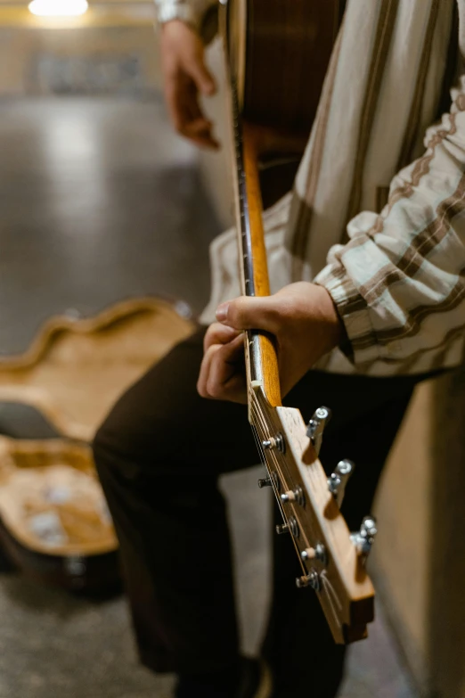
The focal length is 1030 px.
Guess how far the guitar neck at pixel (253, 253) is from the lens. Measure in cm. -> 92.0 centimeters
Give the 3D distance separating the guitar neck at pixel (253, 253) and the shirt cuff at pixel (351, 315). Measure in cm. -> 10.9 centimeters
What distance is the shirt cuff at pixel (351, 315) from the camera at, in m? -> 0.876 meters
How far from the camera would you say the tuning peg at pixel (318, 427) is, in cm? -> 72.2 centimeters
